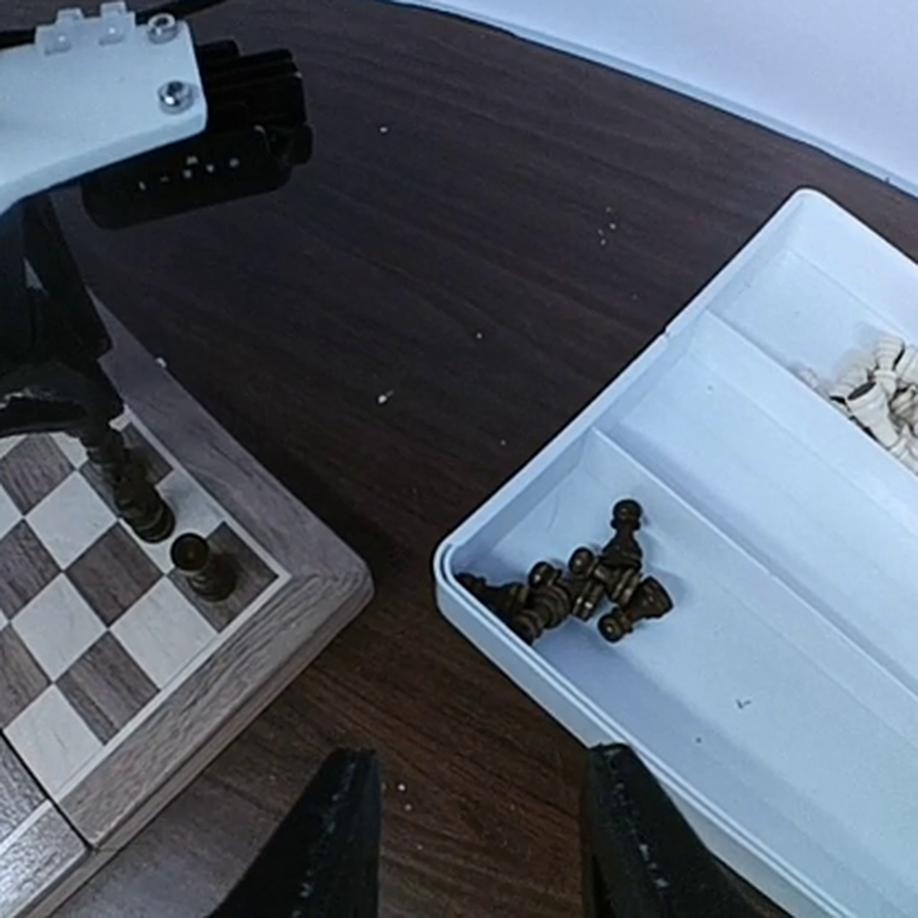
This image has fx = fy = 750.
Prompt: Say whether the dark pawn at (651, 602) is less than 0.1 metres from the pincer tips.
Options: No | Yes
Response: No

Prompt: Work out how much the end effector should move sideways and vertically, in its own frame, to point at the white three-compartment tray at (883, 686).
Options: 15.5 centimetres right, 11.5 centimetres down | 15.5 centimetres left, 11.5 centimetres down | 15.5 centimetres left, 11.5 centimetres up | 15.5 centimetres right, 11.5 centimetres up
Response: 15.5 centimetres right, 11.5 centimetres down

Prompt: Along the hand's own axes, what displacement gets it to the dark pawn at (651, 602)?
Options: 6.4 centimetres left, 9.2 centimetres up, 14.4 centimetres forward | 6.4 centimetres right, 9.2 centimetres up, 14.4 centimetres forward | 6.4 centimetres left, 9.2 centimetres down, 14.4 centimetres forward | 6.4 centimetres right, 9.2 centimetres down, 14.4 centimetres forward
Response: 6.4 centimetres right, 9.2 centimetres down, 14.4 centimetres forward

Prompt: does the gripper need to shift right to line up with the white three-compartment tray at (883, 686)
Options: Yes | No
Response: Yes

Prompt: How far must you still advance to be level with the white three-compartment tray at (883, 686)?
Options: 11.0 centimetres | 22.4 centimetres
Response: 11.0 centimetres

